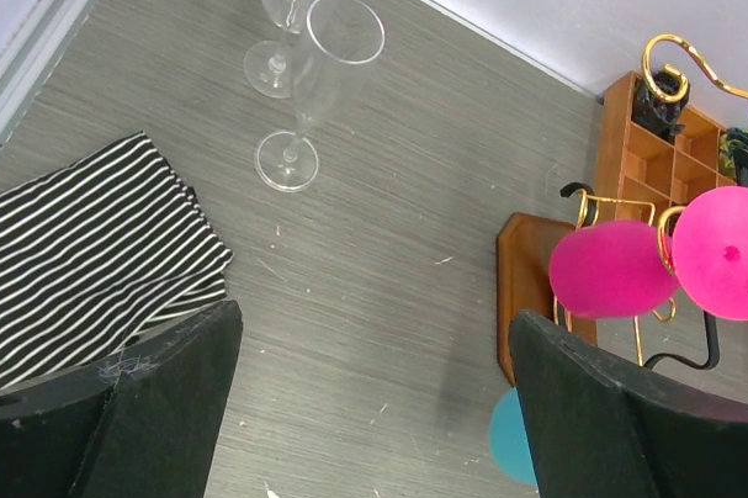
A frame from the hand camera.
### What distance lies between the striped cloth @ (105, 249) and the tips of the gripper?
around 34.9 cm

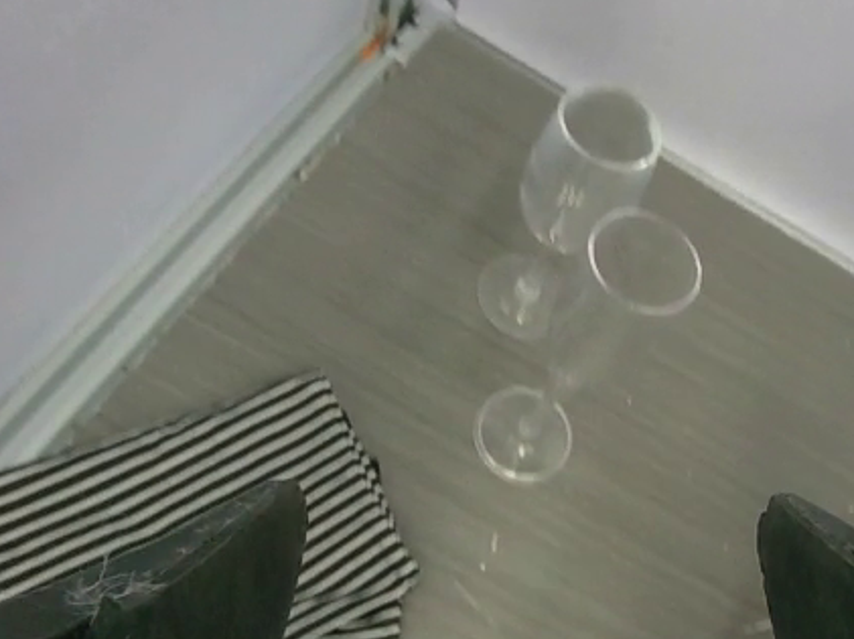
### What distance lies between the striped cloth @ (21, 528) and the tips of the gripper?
around 37.5 cm

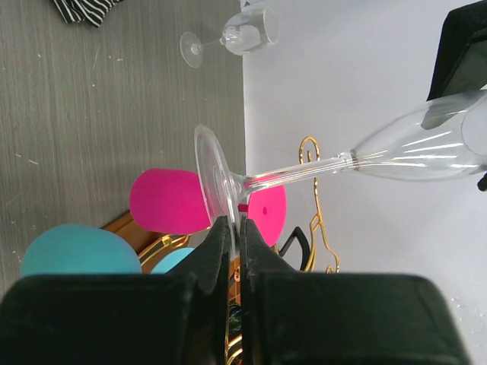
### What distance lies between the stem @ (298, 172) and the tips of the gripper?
around 4.5 cm

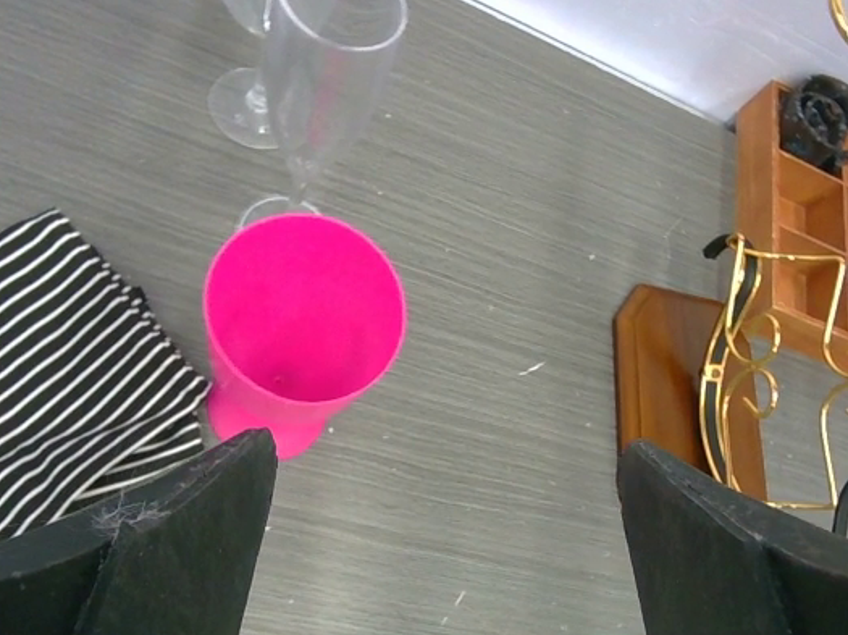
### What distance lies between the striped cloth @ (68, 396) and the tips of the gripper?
around 29.5 cm

